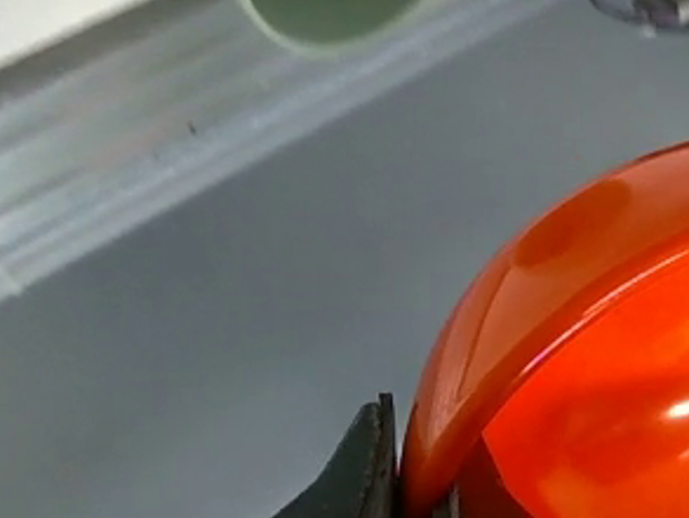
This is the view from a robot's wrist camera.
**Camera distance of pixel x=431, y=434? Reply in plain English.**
Pixel x=431, y=434 is at a depth of 10.8 centimetres.

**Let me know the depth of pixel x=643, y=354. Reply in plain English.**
The estimated depth of pixel x=643, y=354 from the camera is 16.4 centimetres.

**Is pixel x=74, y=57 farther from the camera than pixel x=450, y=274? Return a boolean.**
false

